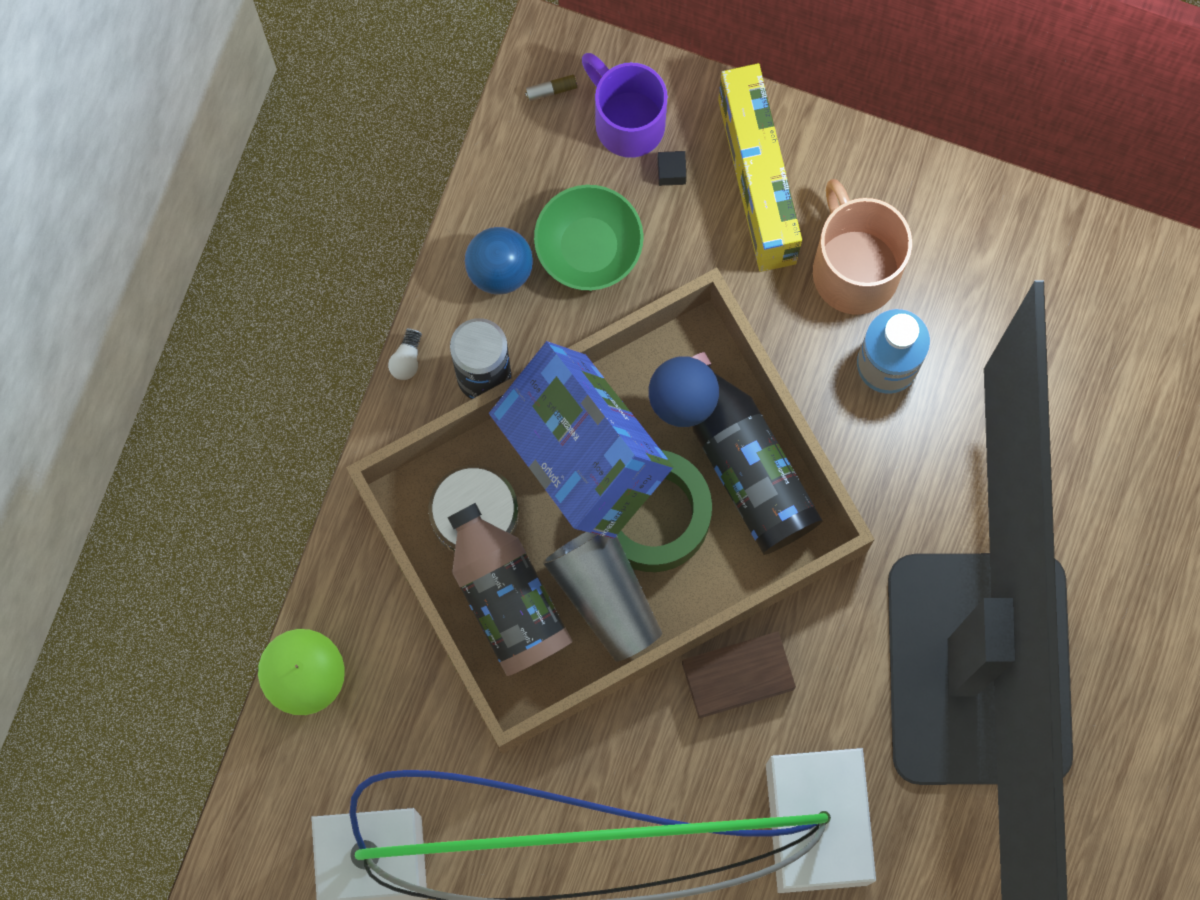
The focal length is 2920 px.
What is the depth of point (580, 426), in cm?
266.6
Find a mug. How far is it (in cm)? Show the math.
Position in the image: (860, 252)
Edges: (853, 313), (871, 198)
Size in the image = sqrt((871 - 853)^2 + (313 - 198)^2) = 116 px
True size ≈ 11.6 cm
Distance from the camera = focal length * true size / size in the image = 2920 * 11.6 / 116 = 292.0 cm
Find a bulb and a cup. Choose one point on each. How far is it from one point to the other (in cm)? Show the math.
Bulb: at (406, 356), depth ≈ 281.2 cm
Cup: at (605, 593), depth ≈ 269.9 cm
Difference across the image ≈ 29.4 cm
Depth difference = 281.2 - 269.9 = 11.3 cm
Total distance = sqrt(difference across the image^2 + depth difference^2) = sqrt(29.4^2 + 11.3^2) = 31.5 cm
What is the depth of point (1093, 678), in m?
2.78
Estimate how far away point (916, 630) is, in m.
2.78
